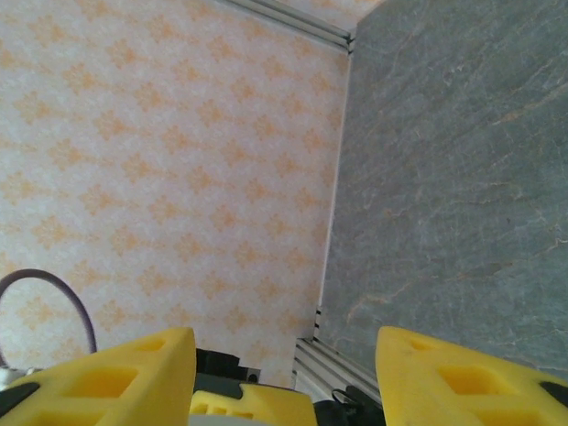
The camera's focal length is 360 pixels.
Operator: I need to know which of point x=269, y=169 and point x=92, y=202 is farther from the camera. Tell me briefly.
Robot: Looks like point x=269, y=169.
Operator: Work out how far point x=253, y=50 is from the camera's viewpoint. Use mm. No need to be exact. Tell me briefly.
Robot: About 794 millimetres.
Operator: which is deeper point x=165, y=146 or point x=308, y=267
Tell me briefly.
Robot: point x=308, y=267
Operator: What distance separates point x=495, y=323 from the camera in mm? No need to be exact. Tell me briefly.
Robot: Approximately 417 millimetres.
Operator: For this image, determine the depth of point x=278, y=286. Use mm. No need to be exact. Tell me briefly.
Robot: It's 823 millimetres away.
